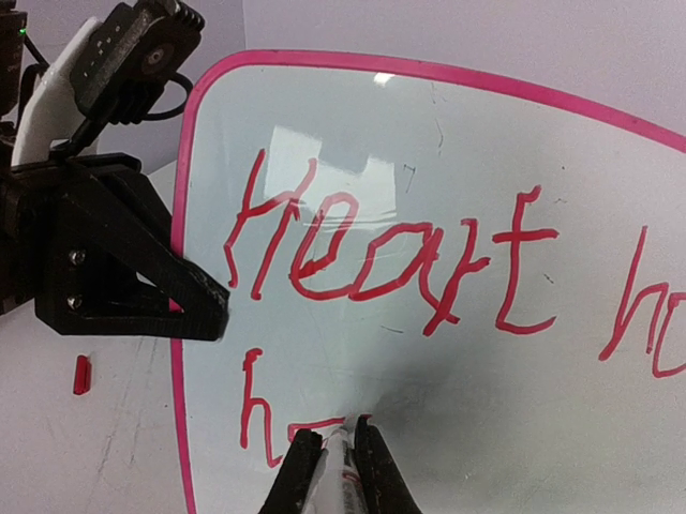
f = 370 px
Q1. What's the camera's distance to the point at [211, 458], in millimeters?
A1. 155 millimeters

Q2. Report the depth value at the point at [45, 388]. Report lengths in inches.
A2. 10.8 inches

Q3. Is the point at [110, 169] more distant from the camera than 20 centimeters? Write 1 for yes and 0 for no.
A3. 0

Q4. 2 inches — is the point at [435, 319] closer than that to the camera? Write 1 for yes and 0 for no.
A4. 0

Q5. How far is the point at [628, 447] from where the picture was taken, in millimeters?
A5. 105 millimeters

